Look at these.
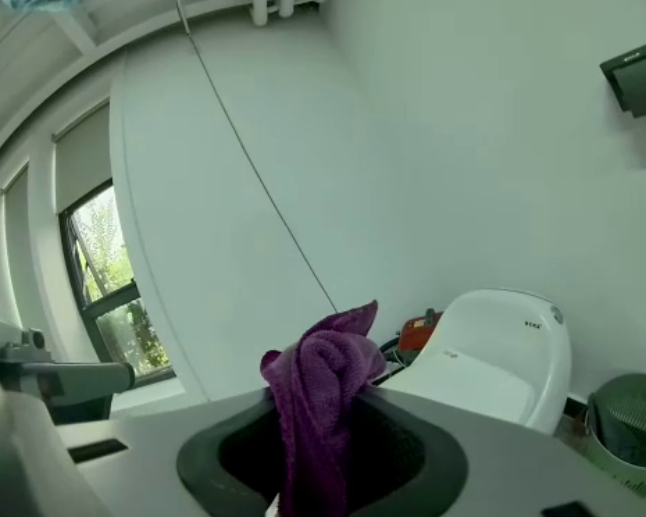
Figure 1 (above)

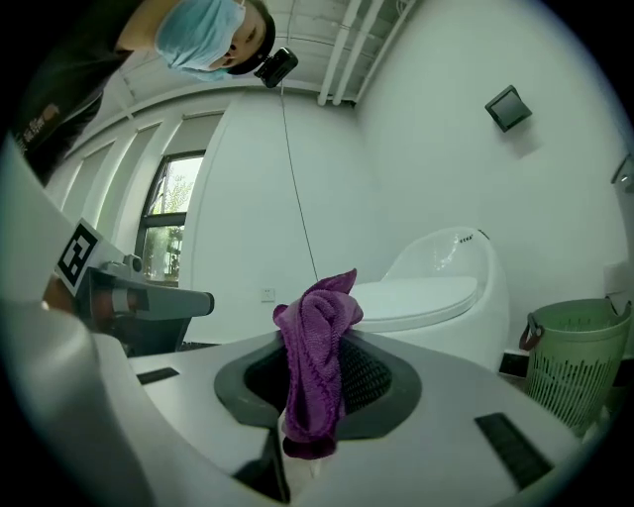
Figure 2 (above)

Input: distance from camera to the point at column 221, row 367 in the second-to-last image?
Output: 93.7cm
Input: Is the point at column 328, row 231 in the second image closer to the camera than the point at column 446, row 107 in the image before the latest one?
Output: no
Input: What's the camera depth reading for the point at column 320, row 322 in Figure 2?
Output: 8.7cm
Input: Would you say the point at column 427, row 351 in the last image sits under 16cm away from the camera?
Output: yes
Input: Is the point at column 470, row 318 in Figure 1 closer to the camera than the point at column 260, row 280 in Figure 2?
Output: yes
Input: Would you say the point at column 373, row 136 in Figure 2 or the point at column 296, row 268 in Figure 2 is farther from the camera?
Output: the point at column 373, row 136 in Figure 2
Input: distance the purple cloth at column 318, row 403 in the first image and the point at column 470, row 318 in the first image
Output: 65.6cm
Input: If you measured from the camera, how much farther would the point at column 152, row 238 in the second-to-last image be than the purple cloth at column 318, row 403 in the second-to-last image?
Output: 83.0cm
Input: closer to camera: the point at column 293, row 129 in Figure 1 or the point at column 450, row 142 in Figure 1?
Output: the point at column 450, row 142 in Figure 1
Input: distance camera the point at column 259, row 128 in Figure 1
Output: 101.9cm
